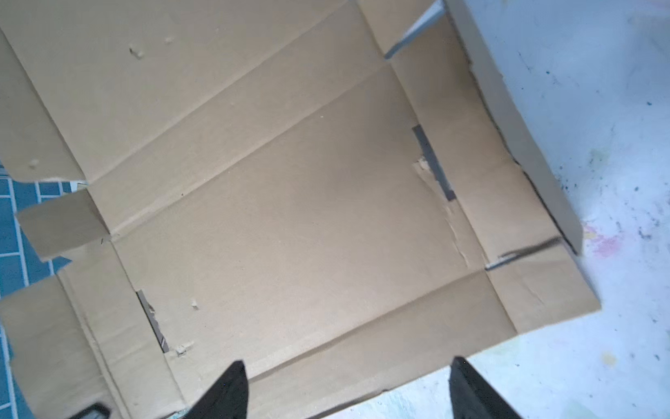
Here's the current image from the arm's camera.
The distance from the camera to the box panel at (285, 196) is 20.4 centimeters.
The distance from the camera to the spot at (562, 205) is 17.3 centimeters.
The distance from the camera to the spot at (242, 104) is 20.2 centimeters.
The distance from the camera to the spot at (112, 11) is 20.5 centimeters.
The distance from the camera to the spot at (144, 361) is 24.2 centimeters.
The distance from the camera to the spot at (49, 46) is 21.8 centimeters.
